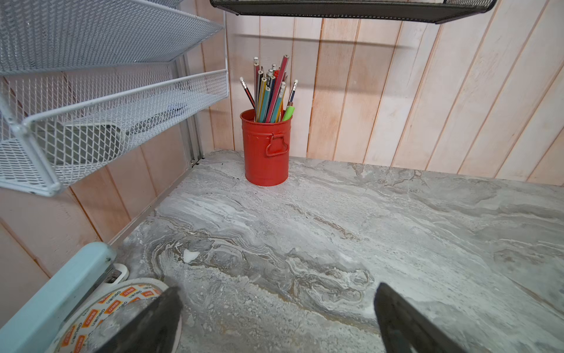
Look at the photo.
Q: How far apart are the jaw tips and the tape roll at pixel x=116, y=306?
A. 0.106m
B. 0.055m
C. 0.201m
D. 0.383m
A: C
